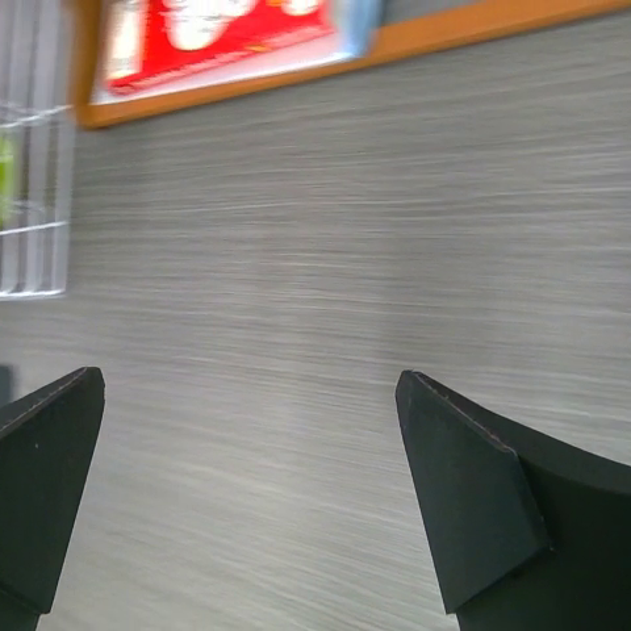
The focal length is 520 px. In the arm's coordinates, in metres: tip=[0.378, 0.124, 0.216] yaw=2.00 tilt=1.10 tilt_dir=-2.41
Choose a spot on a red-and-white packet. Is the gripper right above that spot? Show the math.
Red-and-white packet: at (163, 40)
Spot straight below the gripper: (414, 382)
Gap right in the image ≈ -0.165 m
Gap up in the image ≈ 0.257 m
Image right, in the arm's axes = (cos(yaw), sin(yaw)) = (cos(2.00), sin(2.00)) = (-0.416, 0.909)
Image up, in the arm's axes = (-sin(yaw), cos(yaw)) = (-0.909, -0.416)
Move = gap right × image right + gap up × image up = -0.165 × (-0.416, 0.909) + 0.257 × (-0.909, -0.416) = (-0.165, -0.257) m
Goal = tip + move = (0.378, 0.124) + (-0.165, -0.257) = (0.213, -0.133) m
Length of the move = √((-0.165)² + (-0.257)²) = 0.305 m
Lined up (within 0.02 m)? 0.305 ≥ 0.02, so no
